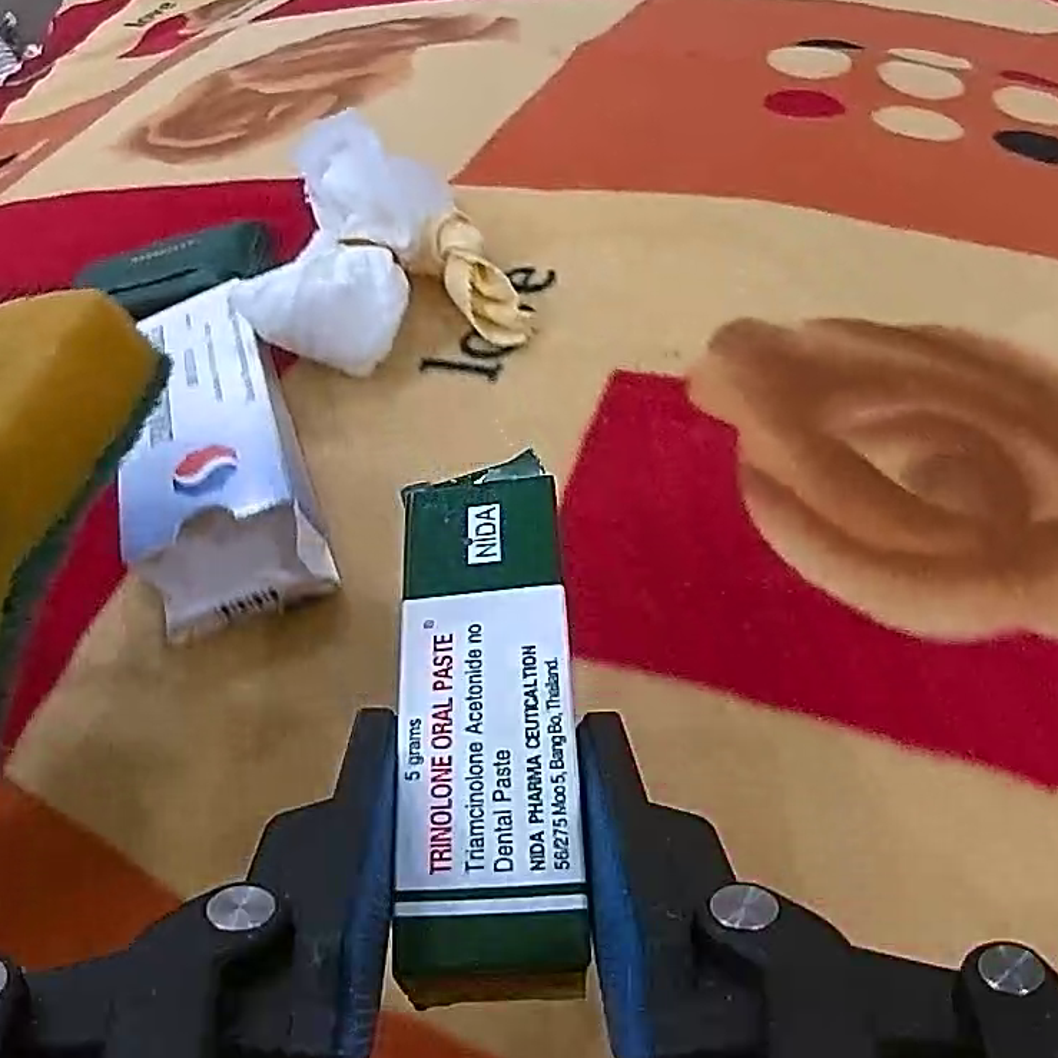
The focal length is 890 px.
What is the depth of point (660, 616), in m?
0.19
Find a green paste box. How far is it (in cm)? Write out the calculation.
Pixel: (487, 716)
Opposite edges: (397, 730), (576, 730)
Size in pixels = 576 − 397 = 179 px
Real size ≈ 2.3 cm
Depth = focal length × real size / size in pixels = 890 × 2.3 / 179 = 11.4 cm
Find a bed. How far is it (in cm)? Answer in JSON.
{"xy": [964, 216], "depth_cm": 25.9}
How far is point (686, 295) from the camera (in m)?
0.26
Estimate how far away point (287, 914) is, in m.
0.08
